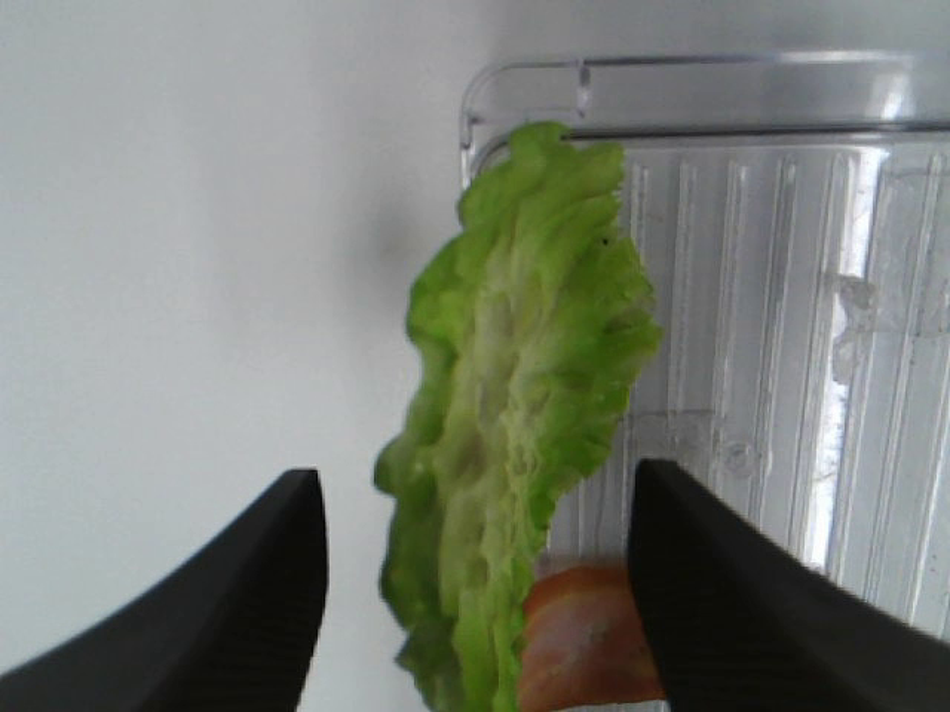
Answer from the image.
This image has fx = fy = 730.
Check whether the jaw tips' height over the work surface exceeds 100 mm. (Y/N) N
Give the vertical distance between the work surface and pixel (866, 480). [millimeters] 0 mm
